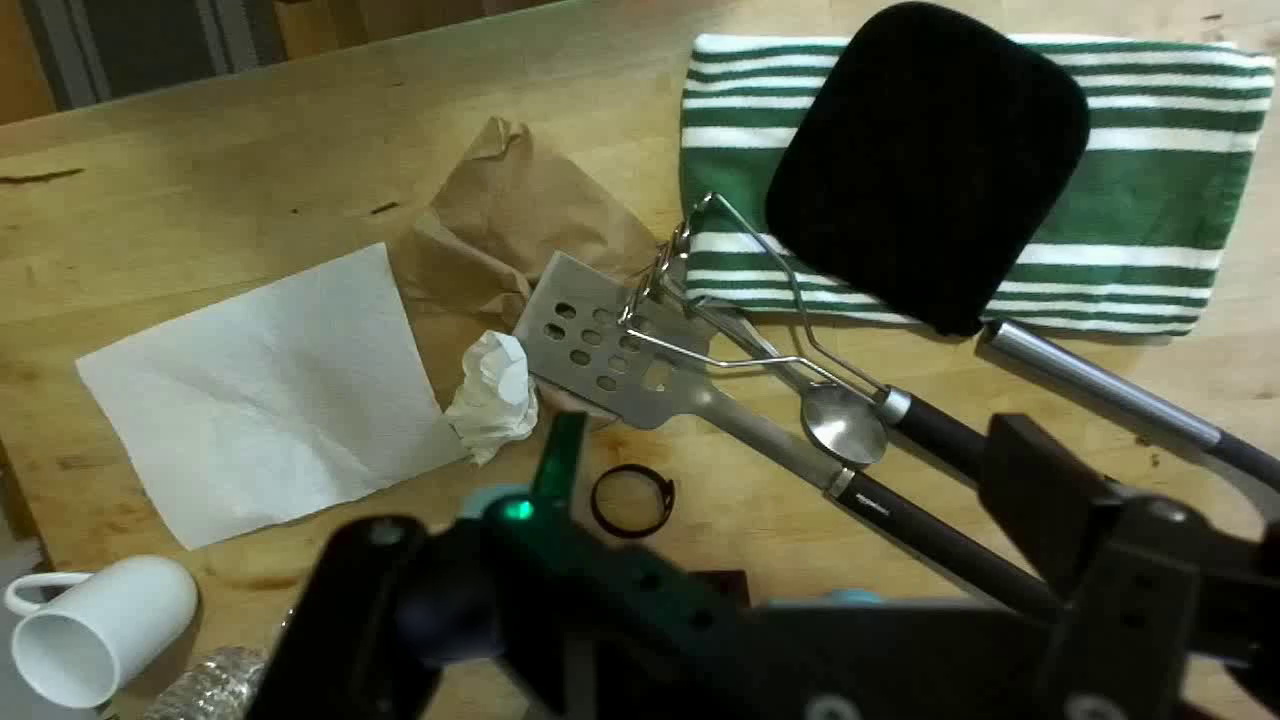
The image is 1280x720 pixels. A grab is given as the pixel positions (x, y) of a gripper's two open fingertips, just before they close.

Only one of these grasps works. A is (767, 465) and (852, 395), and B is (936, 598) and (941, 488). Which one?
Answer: B

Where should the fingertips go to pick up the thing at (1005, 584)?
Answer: [[904, 555], [906, 477]]

